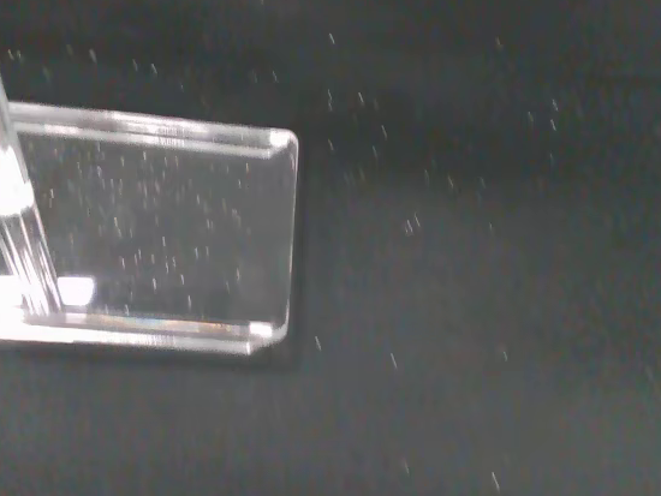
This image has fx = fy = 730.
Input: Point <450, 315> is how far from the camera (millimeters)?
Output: 258 millimeters.
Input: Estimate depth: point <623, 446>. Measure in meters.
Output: 0.238 meters.
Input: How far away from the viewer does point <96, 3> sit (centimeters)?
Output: 34.3 centimeters.
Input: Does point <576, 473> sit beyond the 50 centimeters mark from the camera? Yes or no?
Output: No.
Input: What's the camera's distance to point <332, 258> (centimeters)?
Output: 26.8 centimeters.
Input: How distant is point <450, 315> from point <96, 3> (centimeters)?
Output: 22.0 centimeters.
